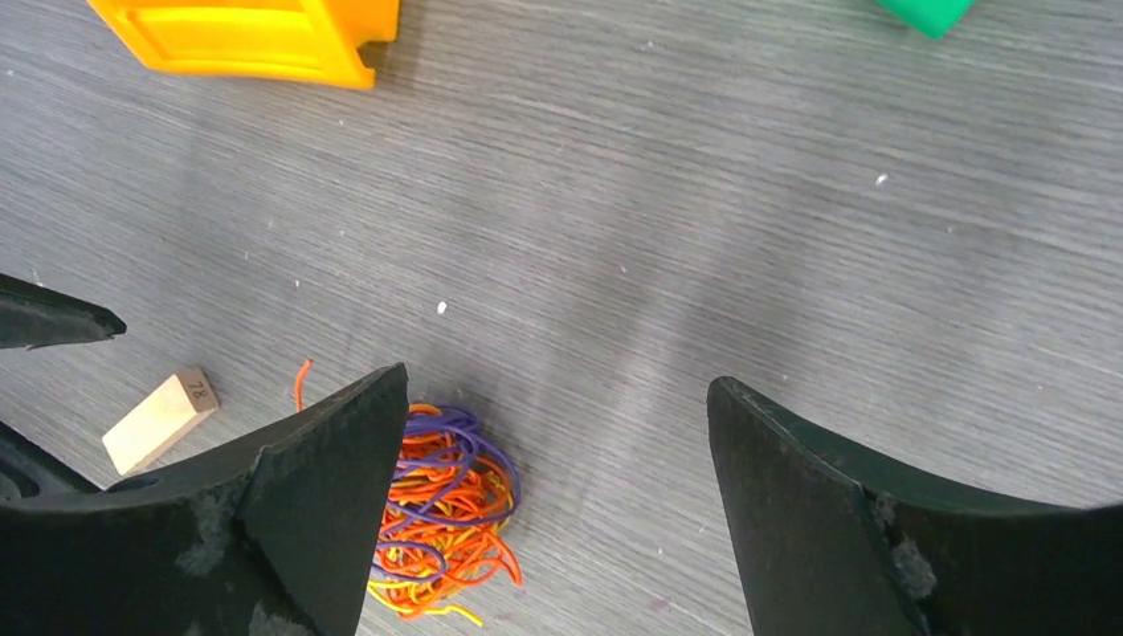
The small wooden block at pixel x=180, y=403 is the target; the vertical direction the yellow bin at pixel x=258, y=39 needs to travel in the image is down.
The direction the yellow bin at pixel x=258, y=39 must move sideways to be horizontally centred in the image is right.
